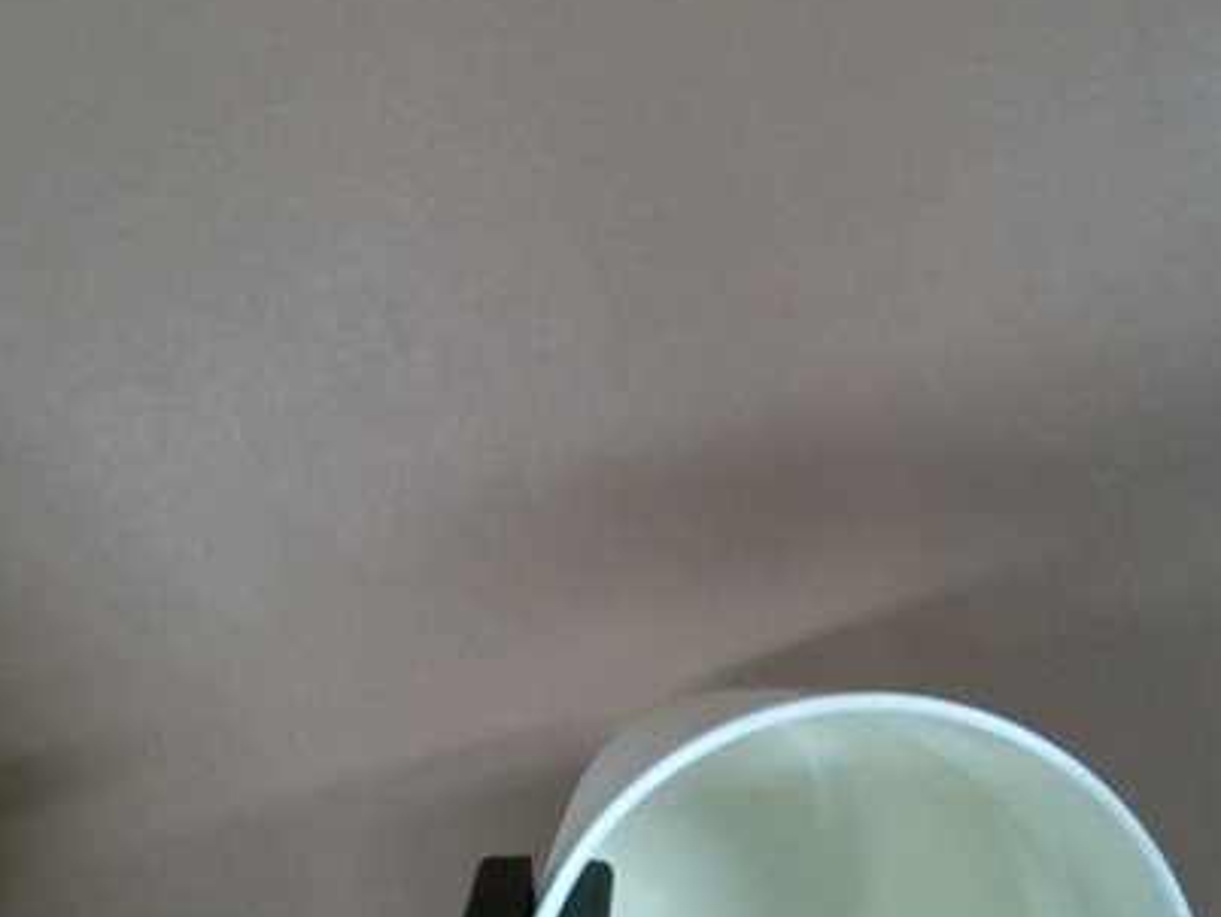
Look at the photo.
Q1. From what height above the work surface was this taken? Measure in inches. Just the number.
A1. 10

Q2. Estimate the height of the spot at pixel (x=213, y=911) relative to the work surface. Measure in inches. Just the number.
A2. 0

